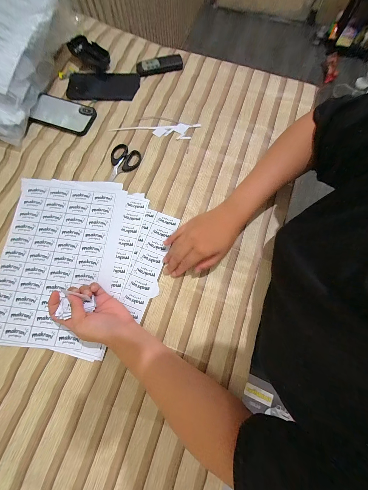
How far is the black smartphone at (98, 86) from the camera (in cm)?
45.5
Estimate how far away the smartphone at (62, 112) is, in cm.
42.7
